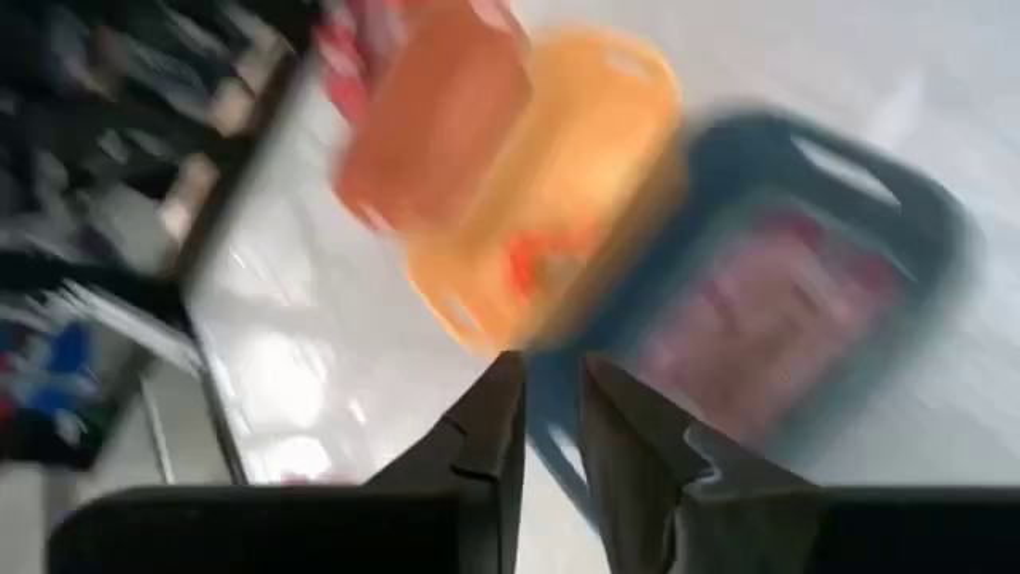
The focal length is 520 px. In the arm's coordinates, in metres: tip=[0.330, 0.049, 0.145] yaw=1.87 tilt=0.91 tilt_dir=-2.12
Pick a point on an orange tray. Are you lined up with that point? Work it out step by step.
Orange tray: pixel (571, 193)
Where the gripper would land if lowered straight down: (752, 402)
Offset right in the image: about -0.084 m
Offset up in the image: about 0.120 m
Image right, in the arm's axes = (cos(yaw), sin(yaw)) = (cos(1.87), sin(1.87)) = (-0.295, 0.956)
Image up, in the arm's axes = (-sin(yaw), cos(yaw)) = (-0.956, -0.295)
Move = offset right * image right + offset up * image up = -0.084 * (-0.295, 0.956) + 0.120 * (-0.956, -0.295) = (-0.090, -0.116) m
Goal = tip + move = (0.330, 0.049) + (-0.090, -0.116) = (0.240, -0.067) m
Length of the move = sqrt((-0.090)^2 + (-0.116)^2) = 0.147 m
Lined up (within 0.02 m)? 0.147 >= 0.02, so no
